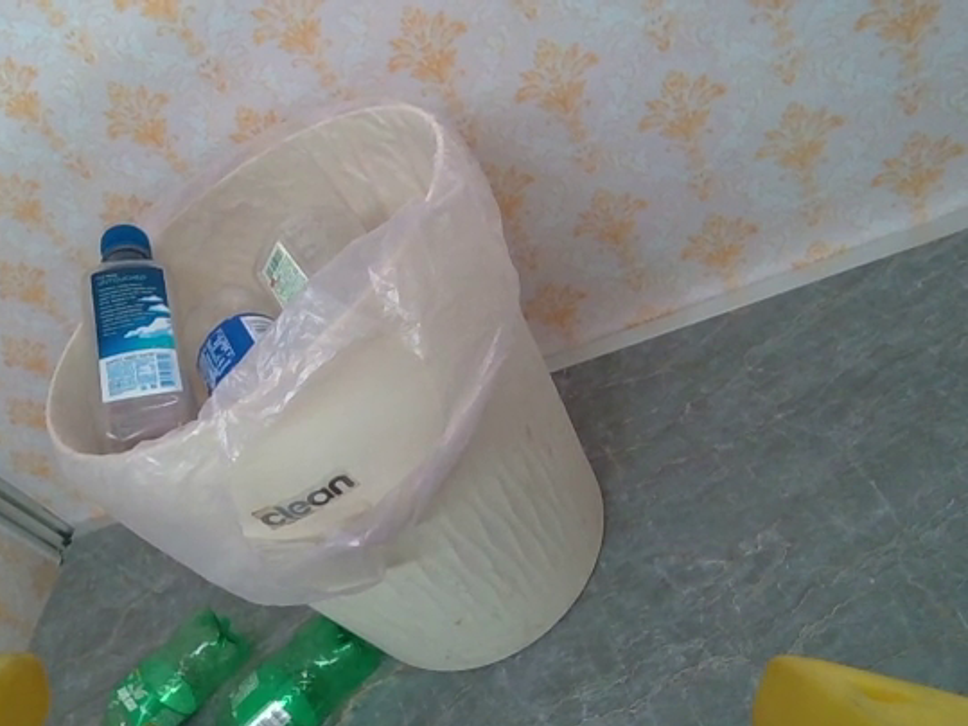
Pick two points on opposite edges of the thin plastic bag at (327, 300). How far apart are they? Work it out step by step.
Physical span ≈ 24.7 cm
Endpoints: (167, 551), (443, 122)
Span in the image = sqrt((443 - 167)^2 + (551 - 122)^2) = 510 px
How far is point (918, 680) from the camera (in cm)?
36.0
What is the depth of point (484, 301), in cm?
28.7
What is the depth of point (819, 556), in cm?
42.2
